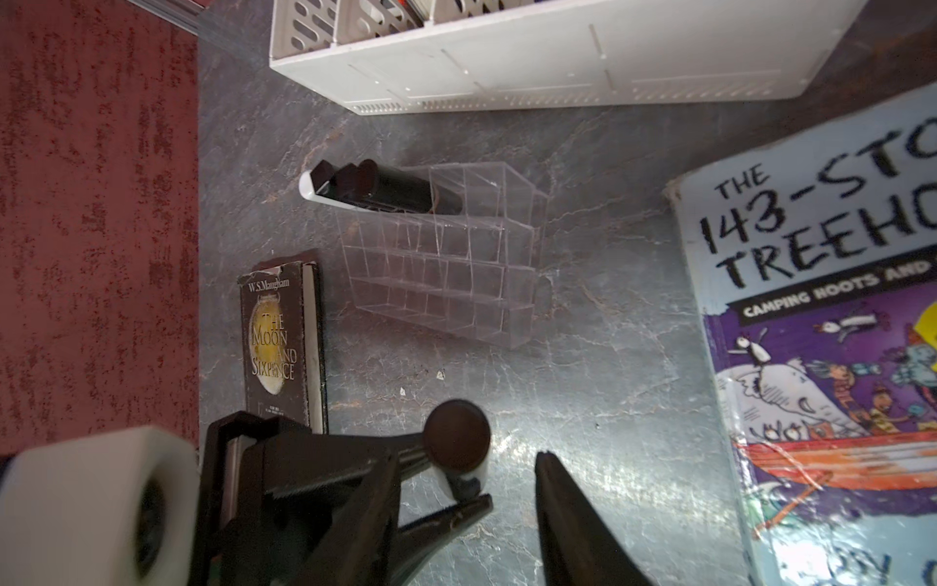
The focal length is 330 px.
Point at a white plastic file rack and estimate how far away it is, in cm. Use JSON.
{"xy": [508, 65], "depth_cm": 18.2}
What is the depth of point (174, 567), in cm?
7.7
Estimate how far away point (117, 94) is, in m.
0.506
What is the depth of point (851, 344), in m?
0.133
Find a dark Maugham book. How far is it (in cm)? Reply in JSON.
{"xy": [276, 345], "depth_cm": 38.3}
